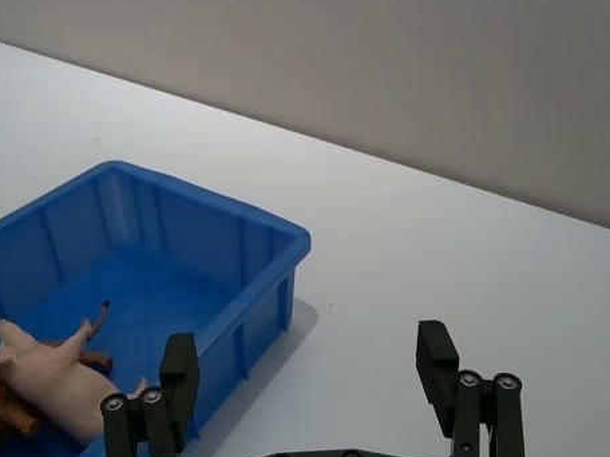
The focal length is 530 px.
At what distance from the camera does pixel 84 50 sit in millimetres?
710

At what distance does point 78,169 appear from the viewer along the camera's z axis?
0.521m

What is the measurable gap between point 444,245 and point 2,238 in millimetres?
332

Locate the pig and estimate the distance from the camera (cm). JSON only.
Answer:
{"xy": [48, 366], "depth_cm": 27.1}

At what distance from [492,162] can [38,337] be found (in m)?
0.418

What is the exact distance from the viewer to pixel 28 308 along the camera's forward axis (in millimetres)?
359

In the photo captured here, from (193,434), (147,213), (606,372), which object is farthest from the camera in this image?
(147,213)

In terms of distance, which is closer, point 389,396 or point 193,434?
point 193,434

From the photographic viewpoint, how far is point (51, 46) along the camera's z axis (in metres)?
0.744

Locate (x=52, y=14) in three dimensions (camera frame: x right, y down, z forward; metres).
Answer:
(-0.350, -0.298, 0.706)

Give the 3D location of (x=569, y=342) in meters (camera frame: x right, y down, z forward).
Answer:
(0.181, 0.078, 0.368)

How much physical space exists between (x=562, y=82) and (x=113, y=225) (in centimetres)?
38.9

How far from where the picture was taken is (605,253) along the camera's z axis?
1.471 ft

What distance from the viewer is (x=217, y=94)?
636mm

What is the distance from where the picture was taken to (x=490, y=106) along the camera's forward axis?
1.591ft

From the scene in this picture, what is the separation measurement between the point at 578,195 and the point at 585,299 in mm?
126

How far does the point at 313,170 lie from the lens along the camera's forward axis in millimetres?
537

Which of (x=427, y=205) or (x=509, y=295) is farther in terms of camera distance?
(x=427, y=205)
